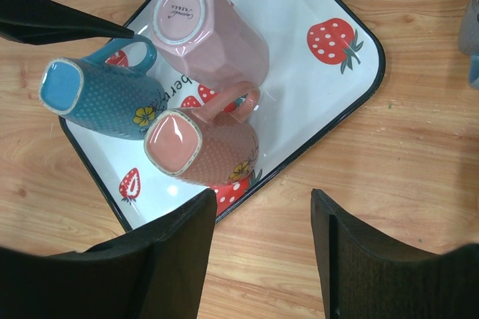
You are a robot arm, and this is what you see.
Prompt: If the pale pink mug at (x=201, y=144) stays put, which way does the blue mug at (x=105, y=96) go to reach it, right or left?
Response: Right

Prompt: As seen in the frame, should the pale pink mug at (x=201, y=144) be carried up or down to reach the blue mug at (x=105, y=96)?
Response: Up

Prompt: At a 130 millimeters opening, is the pale pink mug at (x=201, y=144) too wide for the gripper fingers?
Response: No

